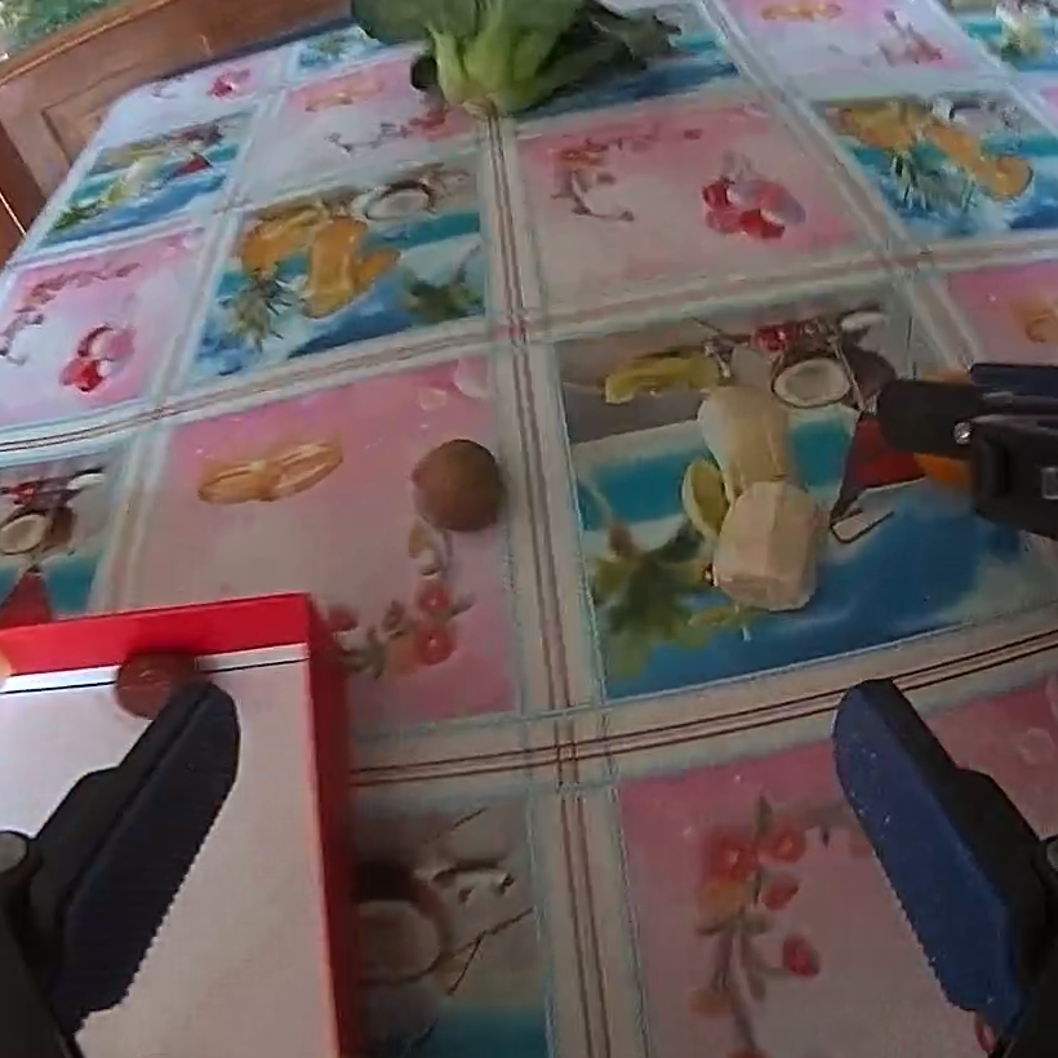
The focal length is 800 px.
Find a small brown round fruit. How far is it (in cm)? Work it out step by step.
Location: (459, 490)
Edge pixels: (458, 439), (458, 532)
Span in pixels = 532 − 439 = 93 px
Physical span ≈ 2.6 cm
Depth = focal length × physical span / span in pixels = 800 × 2.6 / 93 = 22.4 cm
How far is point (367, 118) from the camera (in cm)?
41.1
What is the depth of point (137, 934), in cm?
7.2
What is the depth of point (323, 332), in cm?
29.5
